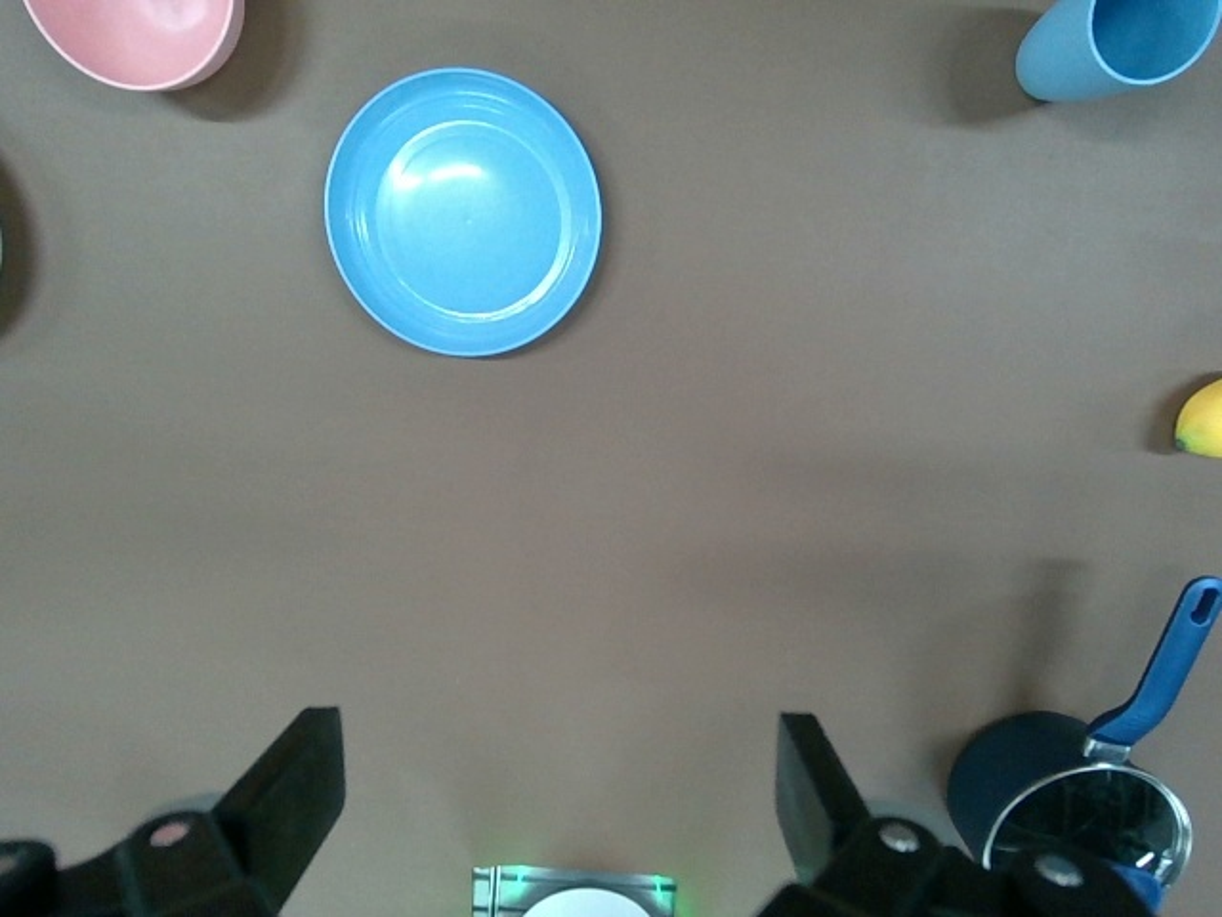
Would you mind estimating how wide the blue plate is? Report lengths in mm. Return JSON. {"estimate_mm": 200}
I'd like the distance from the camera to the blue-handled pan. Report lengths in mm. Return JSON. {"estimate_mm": 603}
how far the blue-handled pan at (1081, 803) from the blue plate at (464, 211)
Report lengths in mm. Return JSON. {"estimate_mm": 683}
